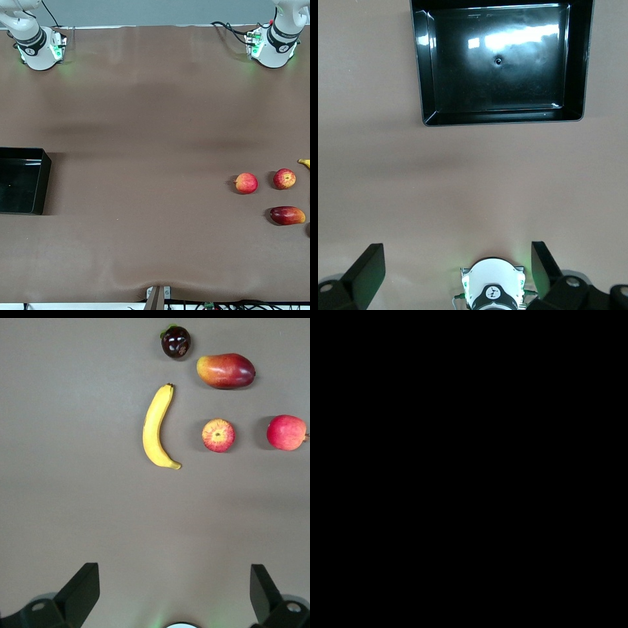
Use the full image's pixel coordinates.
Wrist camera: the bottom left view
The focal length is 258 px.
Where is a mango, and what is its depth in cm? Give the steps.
Position in the image: (225, 370)
Endpoints: (197, 370), (255, 370)
Size in the image = 255 - 197 = 58 px
Physical size ≈ 11.8 cm
Distance = focal length · physical size / size in the image = 258 · 11.8 / 58 = 52.5 cm
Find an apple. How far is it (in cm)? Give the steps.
Position in the image: (219, 436)
Endpoints: (213, 451), (223, 419)
Size in the image = √((223 - 213)² + (451 - 419)²) = 34 px
Physical size ≈ 6.9 cm
Distance = focal length · physical size / size in the image = 258 · 6.9 / 34 = 52.4 cm
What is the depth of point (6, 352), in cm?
59.6
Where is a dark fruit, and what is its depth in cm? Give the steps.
Position in the image: (174, 341)
Endpoints: (161, 341), (190, 341)
Size in the image = 190 - 161 = 29 px
Physical size ≈ 6.0 cm
Distance = focal length · physical size / size in the image = 258 · 6.0 / 29 = 53.4 cm
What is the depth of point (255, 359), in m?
0.555
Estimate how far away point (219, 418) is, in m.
0.586
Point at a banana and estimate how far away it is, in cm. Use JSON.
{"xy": [156, 428], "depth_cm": 57.5}
